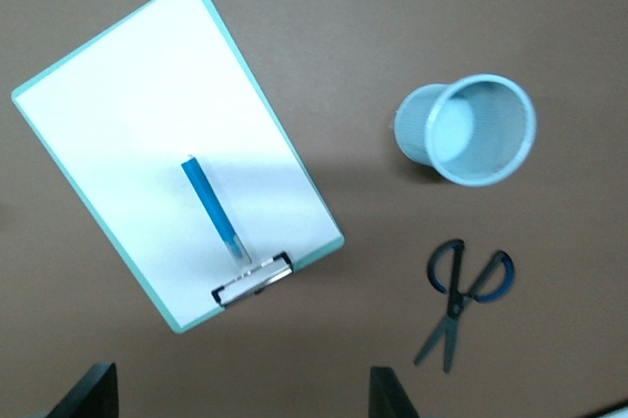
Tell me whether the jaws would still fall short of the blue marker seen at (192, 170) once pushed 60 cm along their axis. no
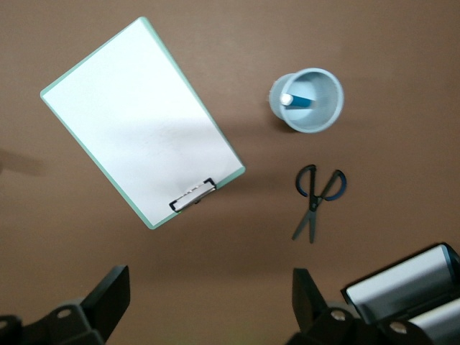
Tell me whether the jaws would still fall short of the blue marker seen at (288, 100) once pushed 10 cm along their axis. yes
